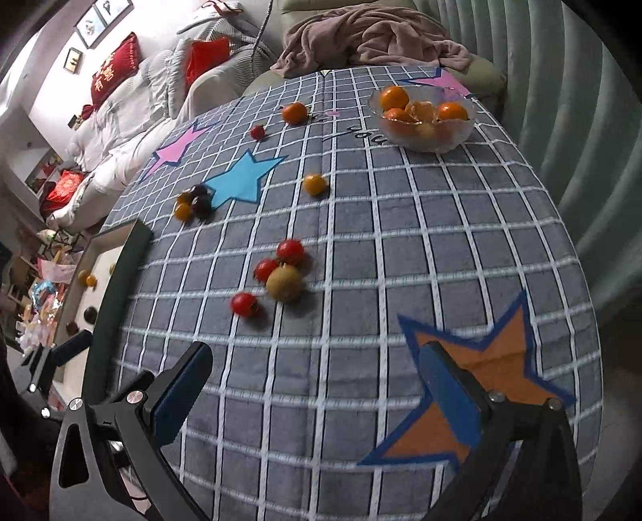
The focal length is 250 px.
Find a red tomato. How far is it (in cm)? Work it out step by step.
Pixel: (266, 266)
Edge pixels: (256, 279), (272, 258)
Size in the image = √((272 - 256)² + (279 - 258)²) = 26 px
True size ≈ 2.1 cm
Depth = focal length · true size / size in the image = 250 · 2.1 / 26 = 20.2 cm
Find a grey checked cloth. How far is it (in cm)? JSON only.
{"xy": [440, 241], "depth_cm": 17.6}
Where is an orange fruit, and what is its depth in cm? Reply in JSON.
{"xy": [393, 96], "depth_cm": 22.0}
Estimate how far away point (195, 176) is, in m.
0.335
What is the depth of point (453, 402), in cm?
7.1
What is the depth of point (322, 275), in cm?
19.0
